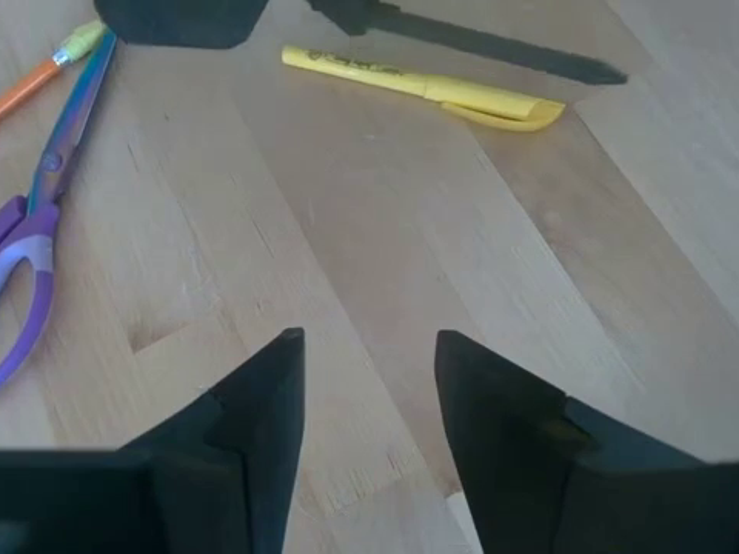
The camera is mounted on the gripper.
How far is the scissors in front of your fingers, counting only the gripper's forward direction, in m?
About 0.13 metres, forward only.
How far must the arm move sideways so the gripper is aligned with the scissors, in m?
0.16 metres left, roughly.
